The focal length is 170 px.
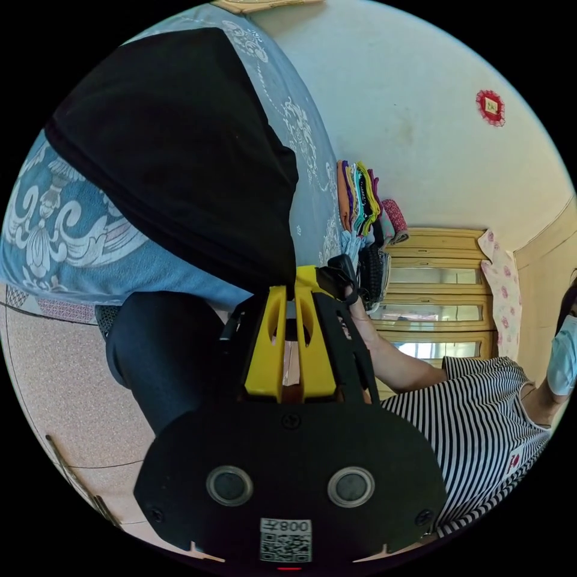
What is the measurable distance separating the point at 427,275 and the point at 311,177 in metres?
2.079

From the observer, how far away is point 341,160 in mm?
1099

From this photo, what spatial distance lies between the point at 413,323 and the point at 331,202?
1.802m

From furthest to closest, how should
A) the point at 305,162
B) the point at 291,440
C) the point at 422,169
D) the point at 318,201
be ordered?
1. the point at 422,169
2. the point at 318,201
3. the point at 305,162
4. the point at 291,440

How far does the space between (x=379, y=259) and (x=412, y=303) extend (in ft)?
2.842

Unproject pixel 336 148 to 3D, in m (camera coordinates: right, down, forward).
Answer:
(0.357, -1.185, 1.038)

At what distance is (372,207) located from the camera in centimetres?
104.3

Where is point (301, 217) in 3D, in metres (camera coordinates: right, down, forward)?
(0.028, -0.240, 0.497)

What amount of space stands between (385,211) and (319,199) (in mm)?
1251

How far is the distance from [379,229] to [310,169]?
1.216 metres

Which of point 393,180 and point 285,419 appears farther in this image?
point 393,180

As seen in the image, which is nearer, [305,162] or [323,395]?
[323,395]

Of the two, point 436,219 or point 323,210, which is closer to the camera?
point 323,210

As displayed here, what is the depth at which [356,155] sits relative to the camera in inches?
42.28

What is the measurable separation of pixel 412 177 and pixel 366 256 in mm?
948

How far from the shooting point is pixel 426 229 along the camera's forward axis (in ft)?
5.841

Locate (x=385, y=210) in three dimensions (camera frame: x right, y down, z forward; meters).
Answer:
(0.990, -0.892, 1.503)

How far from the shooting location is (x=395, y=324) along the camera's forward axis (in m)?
1.888

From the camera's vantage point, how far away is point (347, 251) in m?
1.083

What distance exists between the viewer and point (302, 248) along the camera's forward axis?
49.6cm

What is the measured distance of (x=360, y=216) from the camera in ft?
3.605

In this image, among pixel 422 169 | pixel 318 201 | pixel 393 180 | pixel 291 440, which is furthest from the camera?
pixel 393 180

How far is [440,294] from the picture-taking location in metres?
1.627
